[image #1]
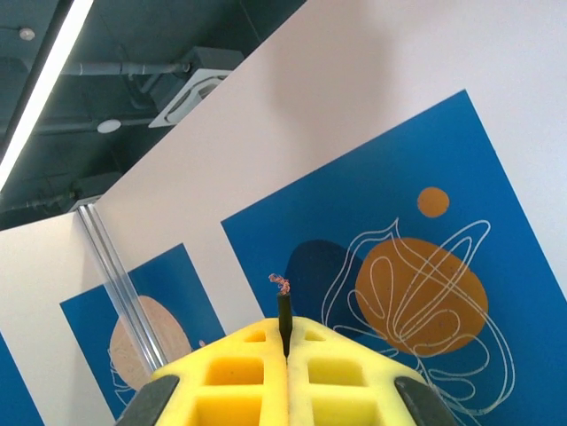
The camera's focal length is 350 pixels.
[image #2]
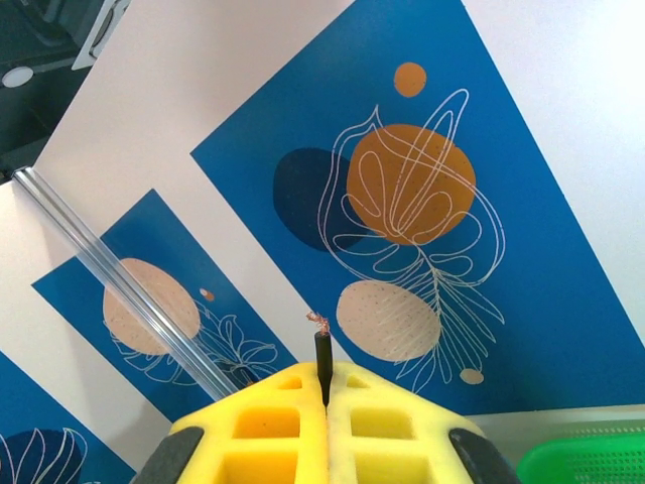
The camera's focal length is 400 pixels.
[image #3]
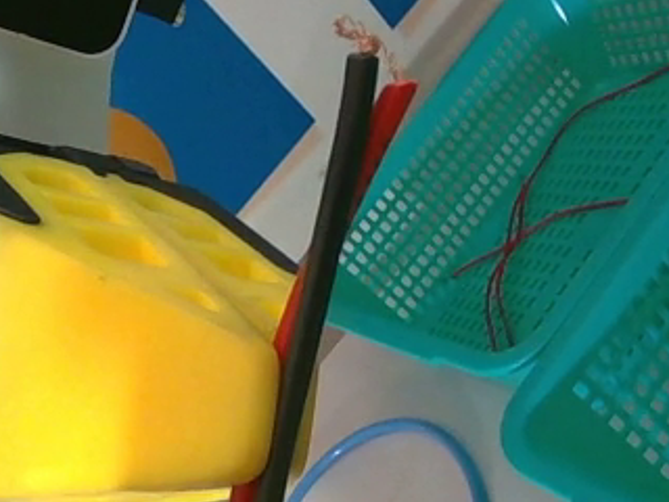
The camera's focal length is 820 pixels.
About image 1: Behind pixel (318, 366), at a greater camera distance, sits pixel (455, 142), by 29.6 cm.
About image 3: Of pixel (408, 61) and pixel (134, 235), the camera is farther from pixel (408, 61).
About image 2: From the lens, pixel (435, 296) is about 56.4 cm away.
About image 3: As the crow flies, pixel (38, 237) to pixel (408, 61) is 71.4 cm.
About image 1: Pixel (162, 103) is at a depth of 317.8 cm.
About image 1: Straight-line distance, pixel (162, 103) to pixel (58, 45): 155.8 cm.
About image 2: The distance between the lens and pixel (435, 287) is 55.5 cm.
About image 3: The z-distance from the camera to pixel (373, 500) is 56.3 cm.
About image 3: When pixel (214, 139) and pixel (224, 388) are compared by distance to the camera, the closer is pixel (224, 388).
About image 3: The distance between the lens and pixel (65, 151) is 13.7 cm.
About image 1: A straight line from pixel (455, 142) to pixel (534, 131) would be 6.9 cm long.
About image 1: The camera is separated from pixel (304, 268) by 52.9 cm.
